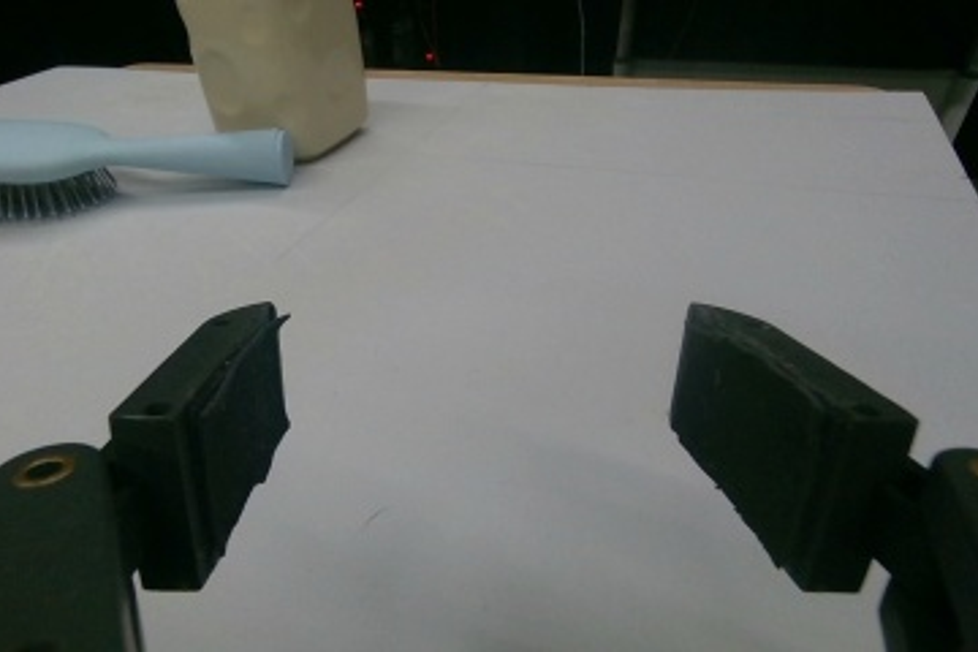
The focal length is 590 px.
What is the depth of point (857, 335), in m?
0.196
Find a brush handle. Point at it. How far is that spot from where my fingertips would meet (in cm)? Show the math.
Where the fingertips would meet: at (477, 360), depth ~ 11.2 cm
Brush handle: at (243, 156), depth ~ 31.7 cm
Forward = object depth - fingertip depth = 31.7 - 11.2 = 20.5 cm
Right of the fingertips ~ -11.0 cm
Down from the fingertips ~ -9.8 cm
Straight-line distance = sqrt(forward**2 + right**2 + down**2) = sqrt(20.5**2 + (-11.0)**2 + (-9.8)**2) = 25.2 cm
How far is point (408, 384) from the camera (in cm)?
19.5
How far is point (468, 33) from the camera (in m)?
1.639
